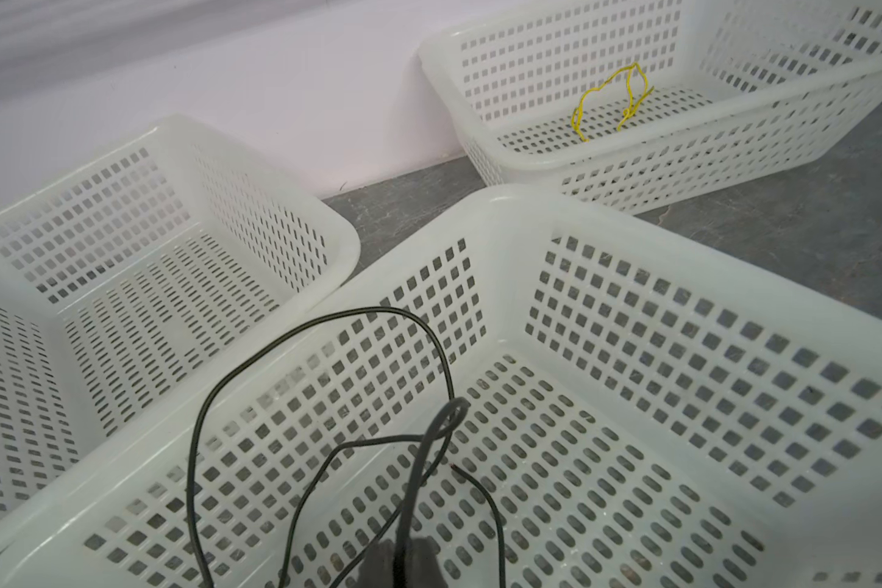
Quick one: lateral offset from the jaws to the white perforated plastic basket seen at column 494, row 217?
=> 0.069 m right
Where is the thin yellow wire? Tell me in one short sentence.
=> The yellow wire is inside the white basket at the upper right.
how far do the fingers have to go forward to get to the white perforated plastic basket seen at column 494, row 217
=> 0.199 m
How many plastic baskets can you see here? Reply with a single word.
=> Three
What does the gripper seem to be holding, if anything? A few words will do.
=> A black cable
